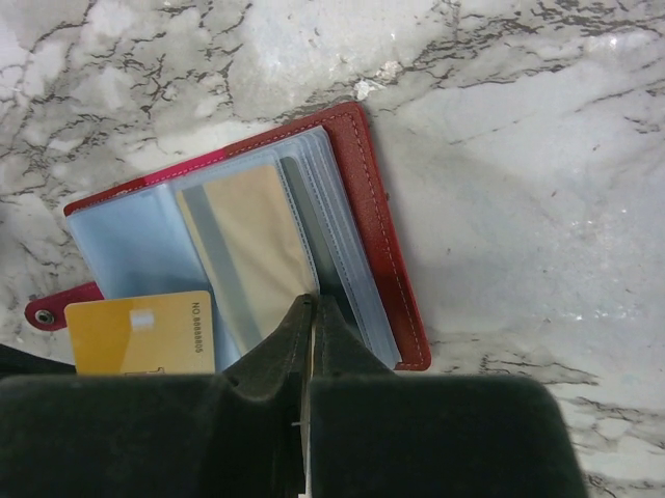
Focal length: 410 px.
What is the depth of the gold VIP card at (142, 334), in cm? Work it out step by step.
Physical size ~ 5.4 cm
Opposite edges: (71, 339), (211, 331)
Apparent size = sqrt((211 - 71)**2 + (339 - 331)**2) = 140 px
Depth = focal length * physical size / apparent size = 410 * 5.4 / 140 = 15.8 cm
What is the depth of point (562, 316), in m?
0.140
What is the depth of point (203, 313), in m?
0.171
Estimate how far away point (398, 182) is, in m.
0.142
